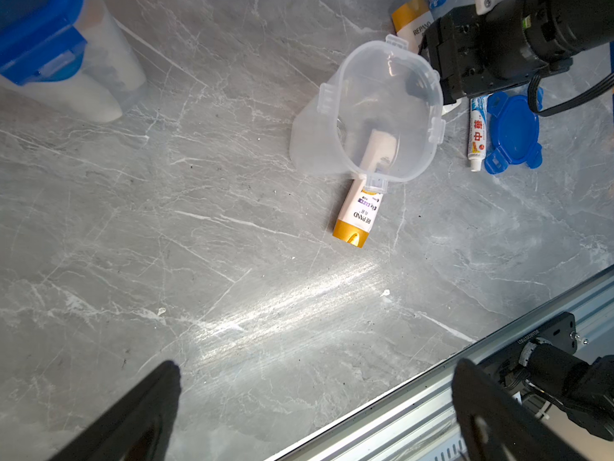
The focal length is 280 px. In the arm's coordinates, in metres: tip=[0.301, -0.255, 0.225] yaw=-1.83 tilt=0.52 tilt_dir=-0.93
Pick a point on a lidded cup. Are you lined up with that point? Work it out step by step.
Lidded cup: pixel (34, 43)
Going straight down, the gripper lands at: (251, 254)
Error right in the image ~ -0.100 m
Error up in the image ~ 0.115 m
Image right, in the arm's axes = (cos(yaw), sin(yaw)) = (cos(-1.83), sin(-1.83)) = (-0.256, -0.967)
Image up, in the arm's axes = (-sin(yaw), cos(yaw)) = (0.967, -0.256)
Move = error right * image right + error up * image up = -0.100 * (-0.256, -0.967) + 0.115 * (0.967, -0.256) = (0.137, 0.067) m
Target = tip + move = (0.301, -0.255) + (0.137, 0.067) = (0.438, -0.188) m
Length of the move = sqrt(0.137**2 + 0.067**2) = 0.153 m
Lined up (within 0.02 m)? 0.153 >= 0.02, so no
